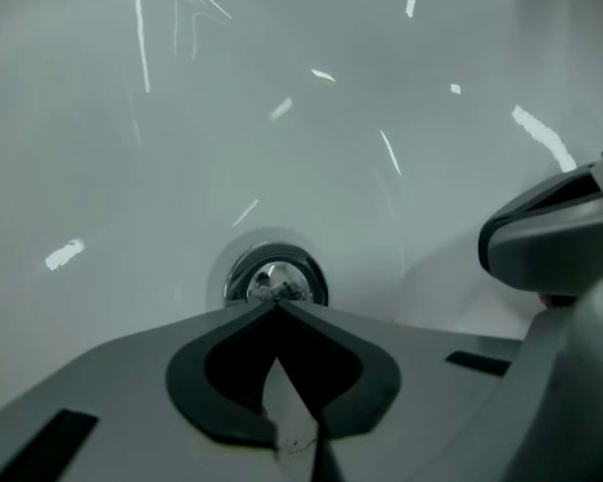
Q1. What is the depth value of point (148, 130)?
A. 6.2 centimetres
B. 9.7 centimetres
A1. B. 9.7 centimetres

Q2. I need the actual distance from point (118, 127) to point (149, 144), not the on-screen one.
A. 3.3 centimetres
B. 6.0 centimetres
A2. A. 3.3 centimetres

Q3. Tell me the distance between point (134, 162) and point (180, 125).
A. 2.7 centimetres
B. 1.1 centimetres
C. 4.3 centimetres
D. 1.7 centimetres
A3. C. 4.3 centimetres

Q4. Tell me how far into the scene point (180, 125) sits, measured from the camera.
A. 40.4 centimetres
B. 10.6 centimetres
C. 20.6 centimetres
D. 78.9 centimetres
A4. B. 10.6 centimetres

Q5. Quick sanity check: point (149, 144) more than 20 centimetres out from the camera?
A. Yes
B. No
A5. B. No

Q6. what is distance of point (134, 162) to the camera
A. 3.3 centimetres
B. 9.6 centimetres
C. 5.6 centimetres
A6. B. 9.6 centimetres

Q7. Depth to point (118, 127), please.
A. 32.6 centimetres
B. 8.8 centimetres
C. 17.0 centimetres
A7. B. 8.8 centimetres

